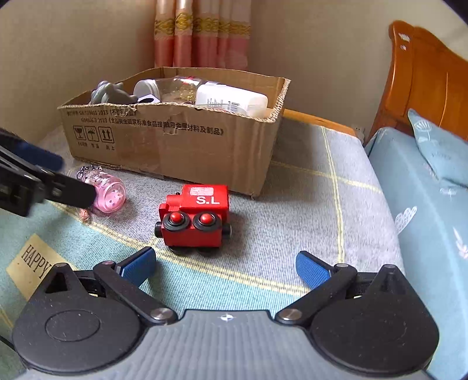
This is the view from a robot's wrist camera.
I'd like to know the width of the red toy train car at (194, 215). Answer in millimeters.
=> 49
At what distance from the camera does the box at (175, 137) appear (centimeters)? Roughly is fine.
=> 17
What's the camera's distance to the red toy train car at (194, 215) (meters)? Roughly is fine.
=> 0.15
